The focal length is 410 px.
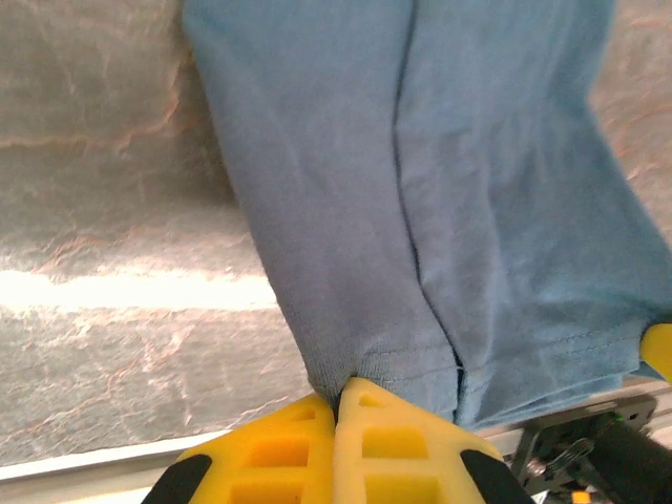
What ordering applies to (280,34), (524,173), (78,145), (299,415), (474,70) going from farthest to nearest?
(524,173) → (474,70) → (280,34) → (78,145) → (299,415)

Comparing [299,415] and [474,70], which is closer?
[299,415]

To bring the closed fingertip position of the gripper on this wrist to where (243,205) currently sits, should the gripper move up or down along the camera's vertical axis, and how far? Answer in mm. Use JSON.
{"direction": "up", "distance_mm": 52}

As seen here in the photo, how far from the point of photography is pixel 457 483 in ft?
0.18

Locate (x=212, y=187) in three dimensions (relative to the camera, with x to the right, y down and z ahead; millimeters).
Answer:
(-43, -24, 148)

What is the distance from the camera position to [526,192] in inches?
9.06

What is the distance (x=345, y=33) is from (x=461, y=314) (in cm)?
14.5

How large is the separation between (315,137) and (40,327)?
118 millimetres

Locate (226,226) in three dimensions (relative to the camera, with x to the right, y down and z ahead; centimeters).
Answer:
(-3.9, -1.0, 15.5)

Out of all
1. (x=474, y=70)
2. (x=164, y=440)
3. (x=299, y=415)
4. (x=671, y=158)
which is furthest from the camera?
(x=671, y=158)

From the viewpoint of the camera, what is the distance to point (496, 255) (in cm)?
22.3

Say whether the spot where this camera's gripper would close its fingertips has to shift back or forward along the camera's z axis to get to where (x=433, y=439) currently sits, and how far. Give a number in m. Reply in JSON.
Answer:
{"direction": "back", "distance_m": 0.026}

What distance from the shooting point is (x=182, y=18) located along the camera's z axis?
12.8 cm

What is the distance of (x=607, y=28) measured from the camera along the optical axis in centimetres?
21.8

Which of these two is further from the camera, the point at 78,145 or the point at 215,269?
the point at 215,269

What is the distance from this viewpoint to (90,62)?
0.12m

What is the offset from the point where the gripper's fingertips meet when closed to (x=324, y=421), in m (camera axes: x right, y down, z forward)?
(-0.002, -0.004, -0.018)

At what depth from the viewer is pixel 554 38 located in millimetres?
211

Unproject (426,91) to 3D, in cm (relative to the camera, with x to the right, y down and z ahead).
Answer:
(4.3, -7.2, 18.3)

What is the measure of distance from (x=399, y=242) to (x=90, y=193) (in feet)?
0.42

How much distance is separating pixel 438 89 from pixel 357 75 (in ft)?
0.14

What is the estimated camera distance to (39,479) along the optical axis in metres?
0.15

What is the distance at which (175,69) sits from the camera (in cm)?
13.1

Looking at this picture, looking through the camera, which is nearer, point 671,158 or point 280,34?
point 280,34

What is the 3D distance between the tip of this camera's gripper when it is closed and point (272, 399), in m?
0.11

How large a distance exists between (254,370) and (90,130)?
112 millimetres

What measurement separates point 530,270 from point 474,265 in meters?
0.05
